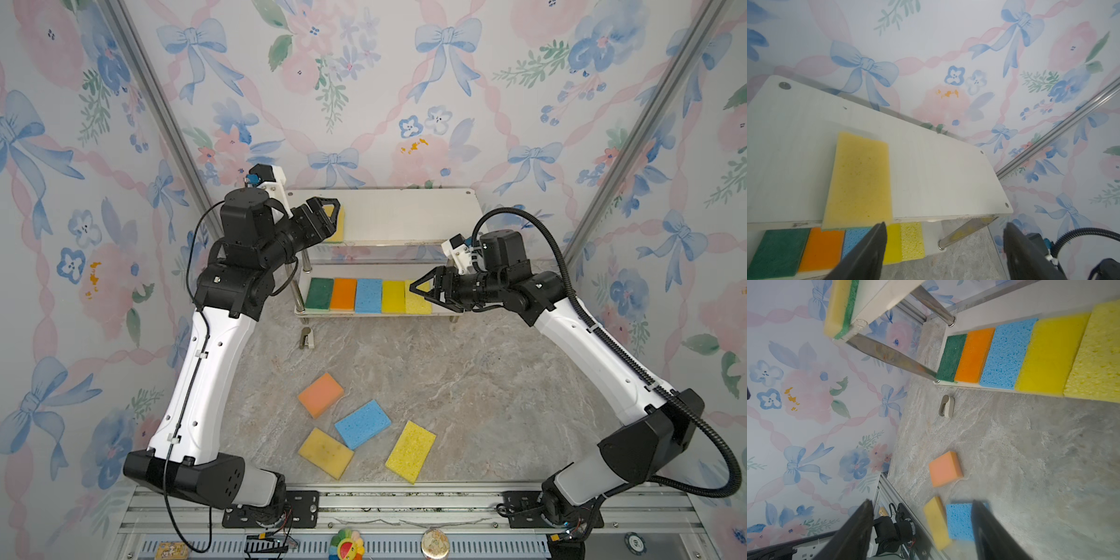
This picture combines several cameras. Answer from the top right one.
1. Find the depth of the yellow sponge at pixel [860, 179].
20.8 cm
2. What's the span of the yellow sponge at pixel [860, 179] along its longest direction?
11.7 cm
